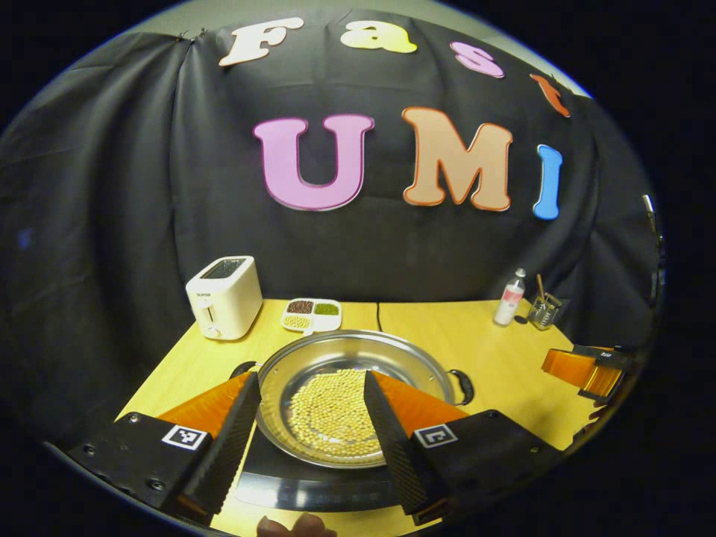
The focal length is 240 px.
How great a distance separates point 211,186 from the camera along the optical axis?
538mm

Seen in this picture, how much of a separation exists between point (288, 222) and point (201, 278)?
0.282 m

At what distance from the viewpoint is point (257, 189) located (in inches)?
22.09

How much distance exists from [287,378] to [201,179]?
0.624m

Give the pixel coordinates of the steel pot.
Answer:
(415,368)

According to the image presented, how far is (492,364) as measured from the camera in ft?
1.494

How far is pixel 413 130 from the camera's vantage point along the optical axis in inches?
19.92

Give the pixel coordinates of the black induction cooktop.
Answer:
(317,491)

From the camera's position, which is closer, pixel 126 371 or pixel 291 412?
pixel 291 412

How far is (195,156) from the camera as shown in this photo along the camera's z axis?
49.2 cm

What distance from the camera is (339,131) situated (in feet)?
1.662

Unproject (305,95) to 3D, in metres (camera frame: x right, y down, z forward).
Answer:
(-0.105, -0.521, 0.459)

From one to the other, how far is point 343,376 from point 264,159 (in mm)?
595

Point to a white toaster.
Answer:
(223,297)

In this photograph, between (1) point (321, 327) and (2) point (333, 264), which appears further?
(2) point (333, 264)

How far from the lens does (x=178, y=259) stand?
24.03 inches

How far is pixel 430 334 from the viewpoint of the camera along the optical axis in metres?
0.575

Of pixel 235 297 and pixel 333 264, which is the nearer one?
pixel 235 297

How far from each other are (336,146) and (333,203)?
17.0cm

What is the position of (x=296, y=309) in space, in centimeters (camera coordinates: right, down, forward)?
(-16.7, 12.7, 62.8)
